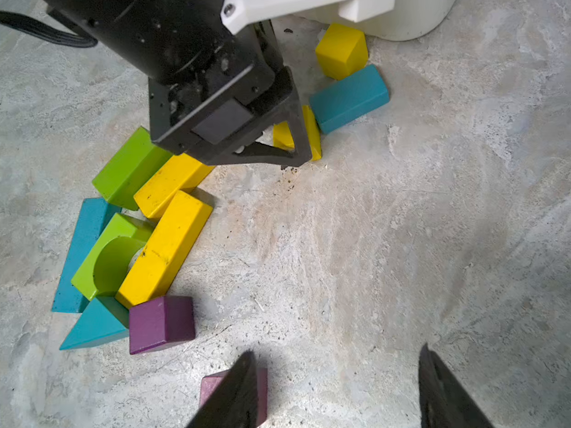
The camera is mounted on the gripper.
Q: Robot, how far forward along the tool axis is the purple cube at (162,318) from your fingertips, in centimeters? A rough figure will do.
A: 9 cm
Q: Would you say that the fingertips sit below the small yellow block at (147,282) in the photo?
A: yes
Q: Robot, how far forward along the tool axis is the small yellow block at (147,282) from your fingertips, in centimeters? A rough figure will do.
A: 12 cm
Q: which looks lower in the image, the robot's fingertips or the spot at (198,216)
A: the robot's fingertips
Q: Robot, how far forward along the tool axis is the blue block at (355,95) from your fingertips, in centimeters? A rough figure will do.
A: 19 cm
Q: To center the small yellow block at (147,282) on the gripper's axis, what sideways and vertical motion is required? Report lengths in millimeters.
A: 140 mm left and 73 mm down
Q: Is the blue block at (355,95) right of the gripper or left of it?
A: right
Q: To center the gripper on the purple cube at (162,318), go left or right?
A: left
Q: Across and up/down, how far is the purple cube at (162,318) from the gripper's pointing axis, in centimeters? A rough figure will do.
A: 11 cm left and 8 cm down
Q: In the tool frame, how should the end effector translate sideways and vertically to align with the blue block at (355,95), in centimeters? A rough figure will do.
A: 2 cm right and 4 cm up
